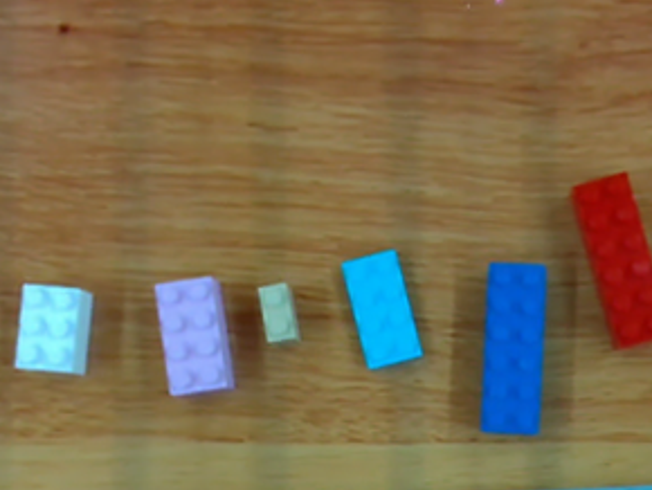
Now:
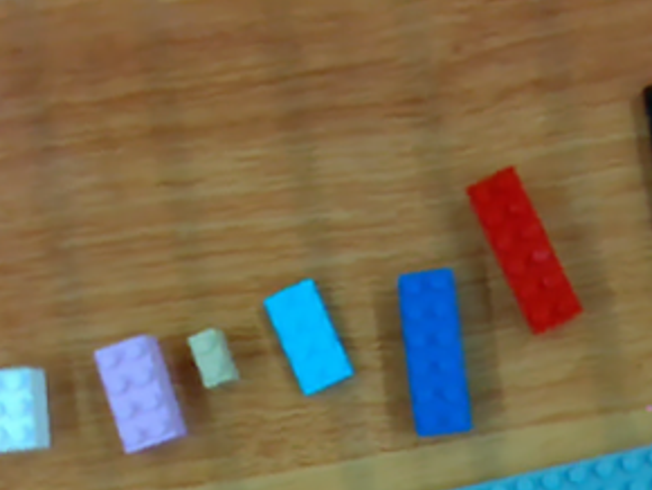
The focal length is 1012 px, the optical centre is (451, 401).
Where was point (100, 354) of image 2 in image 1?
[160, 287]
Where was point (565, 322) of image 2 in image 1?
[650, 341]
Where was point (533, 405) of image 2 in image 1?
[601, 420]
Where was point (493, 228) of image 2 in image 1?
[595, 231]
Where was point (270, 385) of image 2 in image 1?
[332, 352]
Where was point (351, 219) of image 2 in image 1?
[446, 196]
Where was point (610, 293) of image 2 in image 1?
out of view
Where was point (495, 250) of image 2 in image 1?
[593, 254]
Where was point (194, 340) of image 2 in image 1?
[264, 291]
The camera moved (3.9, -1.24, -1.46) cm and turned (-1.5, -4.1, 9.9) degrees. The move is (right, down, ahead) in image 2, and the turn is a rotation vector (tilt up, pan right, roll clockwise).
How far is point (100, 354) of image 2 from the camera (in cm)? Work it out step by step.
Same point in image 1: (160, 287)
Lens distortion: small
Corrected for the turn = (160, 287) rotated by (1.5, 4.1, -9.9) degrees = (219, 307)
Disparity in x = 219 − 100 = 119 px
Pixels from centre = 219 − 451 = -232 px
Depth = (focal length × move right − pixels from centre × move ahead) / disparity = (1012 × 3.9 − (-232) × (-1.46)) / 119 = (3946.8 − 338.72) / 119 = 3608.08 / 119 = 30.3 cm
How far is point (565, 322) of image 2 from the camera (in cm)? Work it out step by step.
Same point in image 1: (650, 341)
Lens distortion: small
Corrected for the turn = (650, 341) rotated by (1.5, 4.1, -9.9) degrees = (711, 273)
Disparity in x = 711 − 565 = 146 px
Pixels from centre = 711 − 451 = 260 px
Depth = (focal length × move right − pixels from centre × move ahead) / disparity = (1012 × 3.9 − 260 × (-1.46)) / 146 = (3946.8 − (-379.6)) / 146 = 4326.4 / 146 = 29.6 cm
